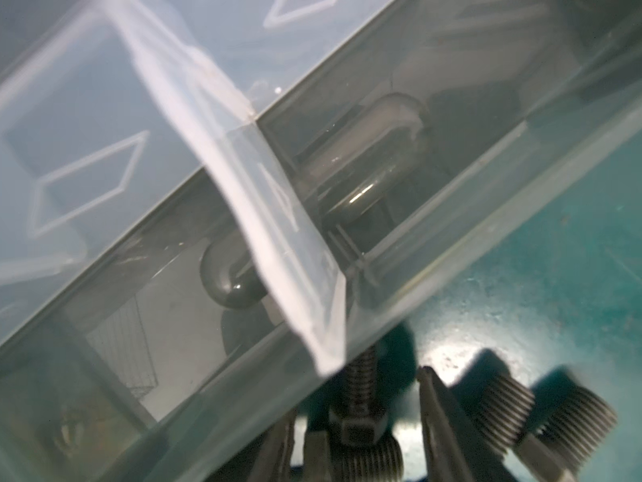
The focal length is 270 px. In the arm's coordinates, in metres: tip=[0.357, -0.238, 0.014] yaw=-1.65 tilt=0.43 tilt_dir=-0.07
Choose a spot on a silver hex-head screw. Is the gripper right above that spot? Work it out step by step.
Silver hex-head screw: at (358, 426)
Going straight down, the gripper lands at: (355, 389)
Error right in the picture: about 0.001 m
Error up in the picture: about -0.011 m
Picture right, in the arm's axes = (cos(yaw), sin(yaw)) = (cos(-1.65), sin(-1.65)) = (-0.079, -0.997)
Picture up, in the arm's axes = (-sin(yaw), cos(yaw)) = (0.997, -0.079)
Move = error right * picture right + error up * picture up = 0.001 * (-0.079, -0.997) + (-0.011) * (0.997, -0.079) = (-0.011, 0.000) m
Goal = tip + move = (0.357, -0.238) + (-0.011, 0.000) = (0.346, -0.238) m
Distance to move = sqrt((-0.011)^2 + 0.000^2) = 0.011 m
Lined up (within 0.02 m)? 0.011 < 0.02, so yes
